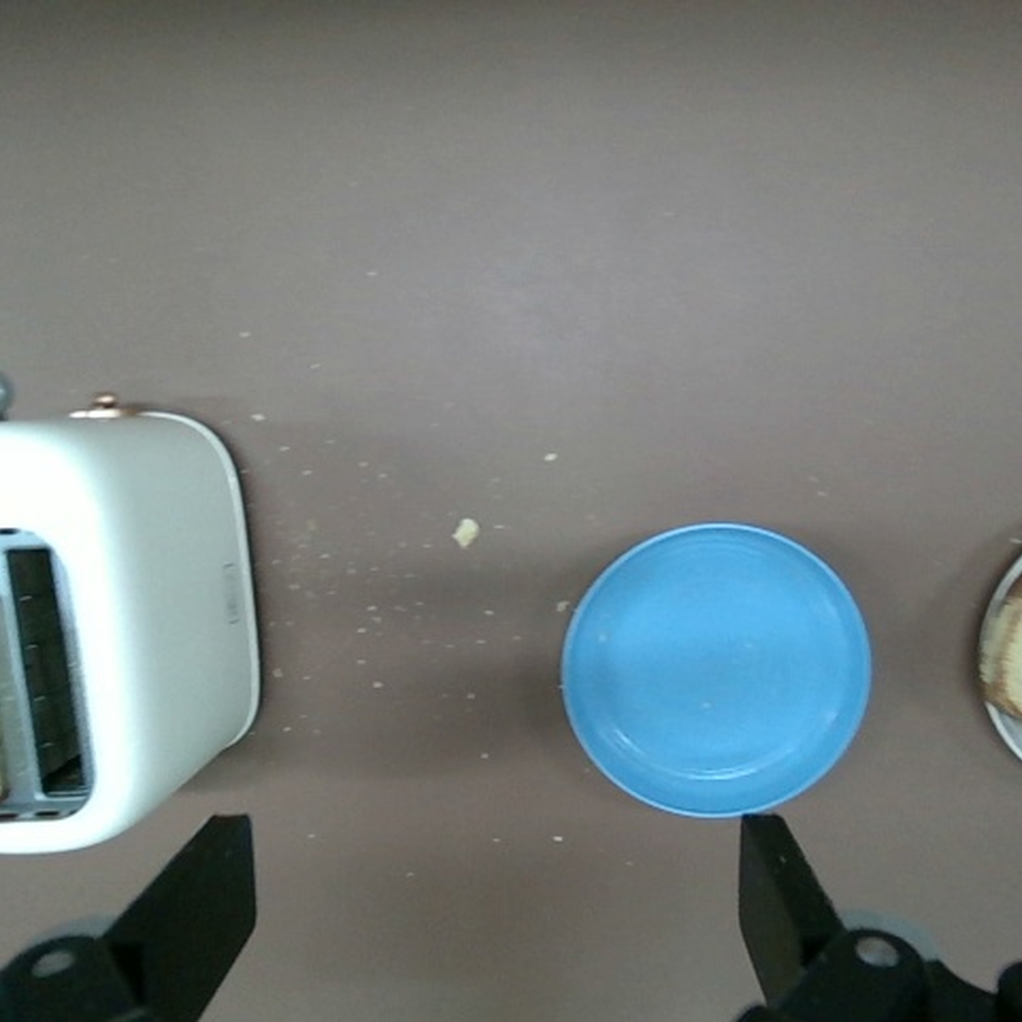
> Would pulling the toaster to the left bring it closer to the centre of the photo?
No
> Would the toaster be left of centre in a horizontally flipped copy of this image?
No
